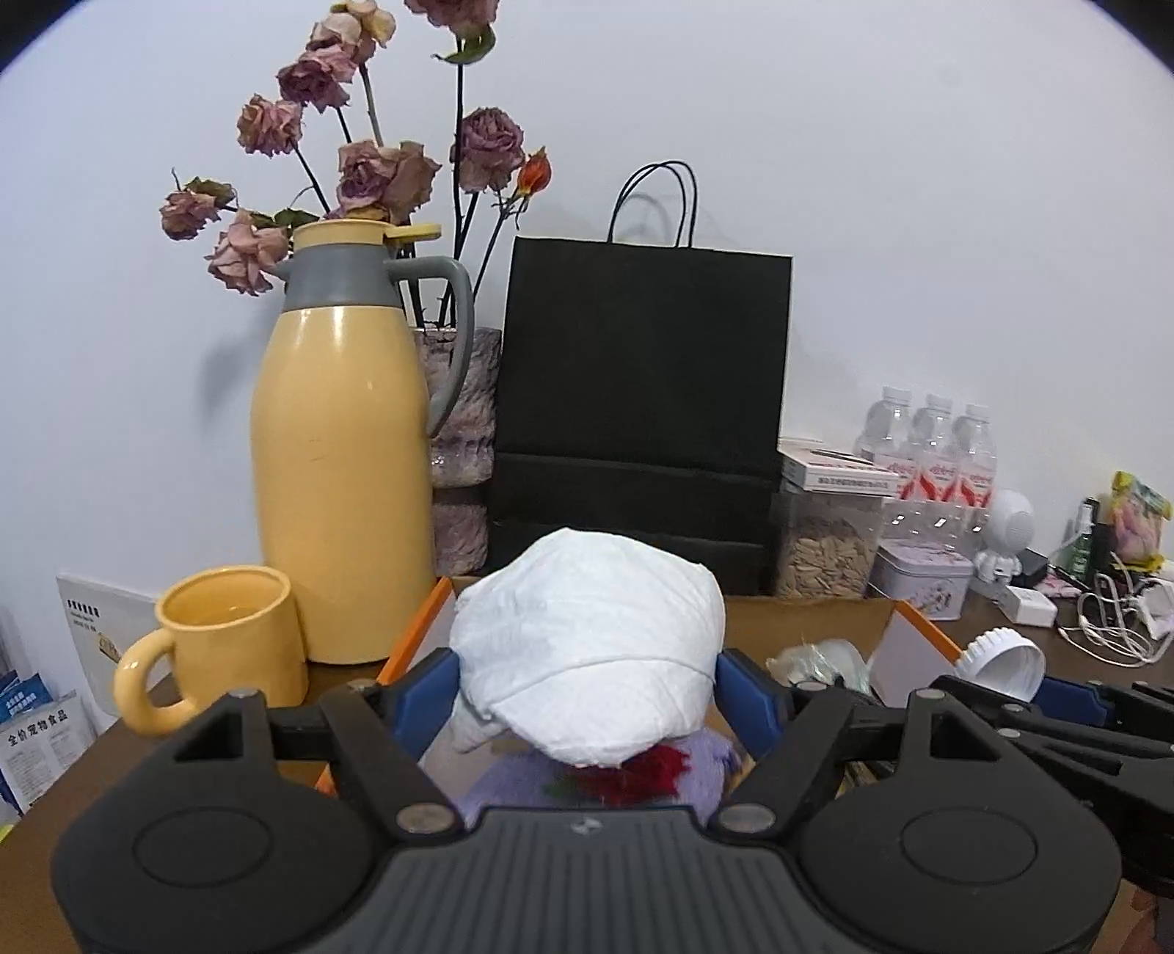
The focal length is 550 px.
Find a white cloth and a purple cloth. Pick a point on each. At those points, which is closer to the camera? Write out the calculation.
White cloth: pixel (588, 647), depth ~ 13.0 cm
Purple cloth: pixel (519, 780), depth ~ 21.4 cm
Compare the depths: 13.0 < 21.4
Closer to the camera: white cloth
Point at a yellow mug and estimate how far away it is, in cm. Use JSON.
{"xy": [230, 630], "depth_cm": 25.7}
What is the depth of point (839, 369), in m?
0.552
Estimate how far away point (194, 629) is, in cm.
24.6
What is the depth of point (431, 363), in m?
0.452
